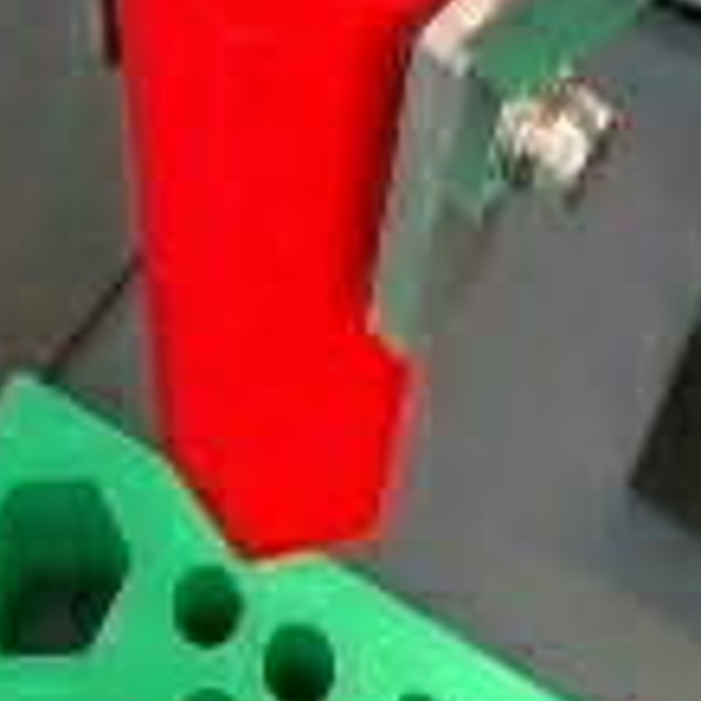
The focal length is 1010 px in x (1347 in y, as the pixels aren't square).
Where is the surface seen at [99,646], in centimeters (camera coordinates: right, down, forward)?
(-7.6, 6.8, 30.1)

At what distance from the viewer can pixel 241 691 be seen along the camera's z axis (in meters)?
0.299

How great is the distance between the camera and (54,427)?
1.104 ft

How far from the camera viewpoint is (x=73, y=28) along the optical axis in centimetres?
41.4

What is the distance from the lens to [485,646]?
371mm

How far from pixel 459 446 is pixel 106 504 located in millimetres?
149

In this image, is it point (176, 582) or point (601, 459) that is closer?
point (176, 582)

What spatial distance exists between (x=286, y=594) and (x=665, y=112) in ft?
0.997

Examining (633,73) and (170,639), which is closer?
(170,639)

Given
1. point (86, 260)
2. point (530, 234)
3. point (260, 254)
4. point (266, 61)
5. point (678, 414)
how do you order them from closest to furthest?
point (266, 61)
point (260, 254)
point (678, 414)
point (86, 260)
point (530, 234)

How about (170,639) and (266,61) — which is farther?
(170,639)

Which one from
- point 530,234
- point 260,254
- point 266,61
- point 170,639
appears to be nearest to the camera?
point 266,61

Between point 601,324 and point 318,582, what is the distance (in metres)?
0.185

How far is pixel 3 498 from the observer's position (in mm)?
322

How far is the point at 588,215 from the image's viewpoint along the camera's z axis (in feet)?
1.574

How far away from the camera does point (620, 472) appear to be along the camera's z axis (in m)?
0.413

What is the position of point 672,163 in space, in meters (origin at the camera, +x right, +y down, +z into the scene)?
(0.150, -0.066, 0.502)

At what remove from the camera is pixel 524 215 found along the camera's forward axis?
1.562 ft

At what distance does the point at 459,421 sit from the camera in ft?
1.369

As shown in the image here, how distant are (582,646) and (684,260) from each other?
0.160 metres

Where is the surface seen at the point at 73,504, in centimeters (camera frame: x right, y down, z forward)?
(-9.5, 4.0, 33.6)

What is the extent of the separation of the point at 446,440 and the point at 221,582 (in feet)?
0.402

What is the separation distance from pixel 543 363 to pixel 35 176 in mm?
218
